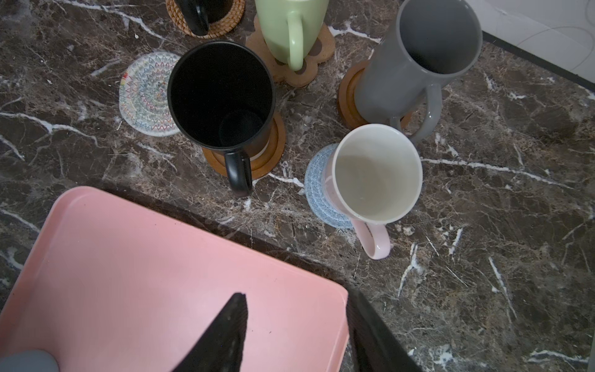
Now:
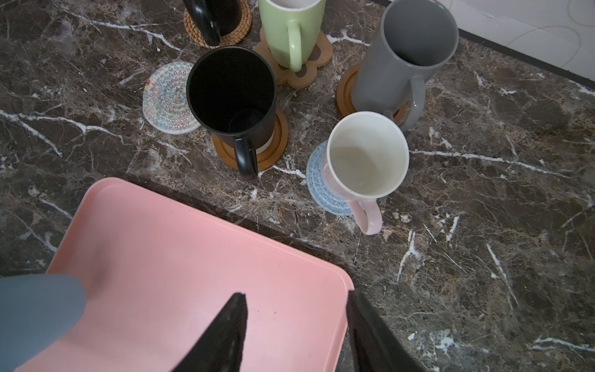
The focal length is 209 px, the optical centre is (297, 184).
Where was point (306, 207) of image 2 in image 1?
[304, 219]
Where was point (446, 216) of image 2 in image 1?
[450, 228]
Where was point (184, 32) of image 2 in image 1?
[166, 16]
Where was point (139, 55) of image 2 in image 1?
[114, 43]
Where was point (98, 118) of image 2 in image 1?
[66, 115]
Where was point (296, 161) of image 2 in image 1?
[293, 168]
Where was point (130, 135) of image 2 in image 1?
[105, 136]
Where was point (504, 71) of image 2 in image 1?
[514, 74]
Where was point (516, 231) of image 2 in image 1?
[518, 244]
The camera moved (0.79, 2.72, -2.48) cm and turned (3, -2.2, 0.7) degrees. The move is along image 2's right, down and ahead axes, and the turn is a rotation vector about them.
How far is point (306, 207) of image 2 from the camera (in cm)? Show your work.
Match in image 1: (304, 219)
Lens distortion: small
Corrected for the turn = (304, 219) rotated by (-3, 2.2, -0.7) degrees = (313, 230)
Shift in y = 230 - 207 = 23 px
Pixels from centre = 230 - 184 = 46 px
Depth = (focal length * move down - pixels from centre * move ahead) / shift = (209 * 2.72 - 46 * (-2.48)) / 23 = (568.48 - (-114.08)) / 23 = 682.56 / 23 = 29.7 cm
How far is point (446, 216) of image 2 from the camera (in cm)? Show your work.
Match in image 1: (450, 228)
Lens distortion: small
Corrected for the turn = (450, 228) rotated by (-3, 2.2, -0.7) degrees = (465, 239)
Shift in y = 239 - 216 = 23 px
Pixels from centre = 239 - 184 = 55 px
Depth = (focal length * move down - pixels from centre * move ahead) / shift = (209 * 2.72 - 55 * (-2.48)) / 23 = (568.48 - (-136.4)) / 23 = 704.88 / 23 = 30.6 cm
